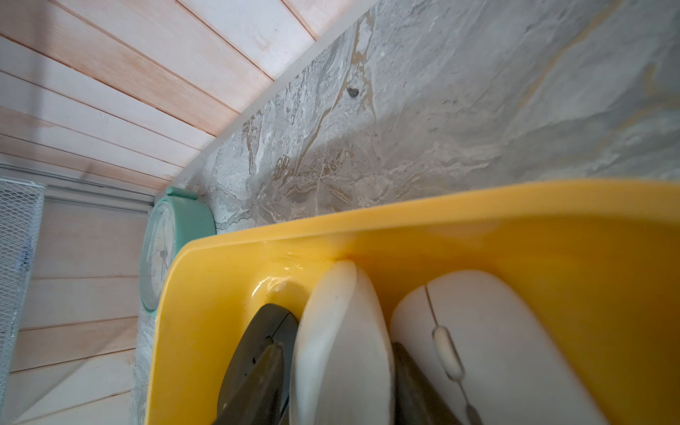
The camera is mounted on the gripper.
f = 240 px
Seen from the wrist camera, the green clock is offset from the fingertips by 15.2 cm to the left.
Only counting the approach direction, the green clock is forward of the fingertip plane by 14.8 cm.
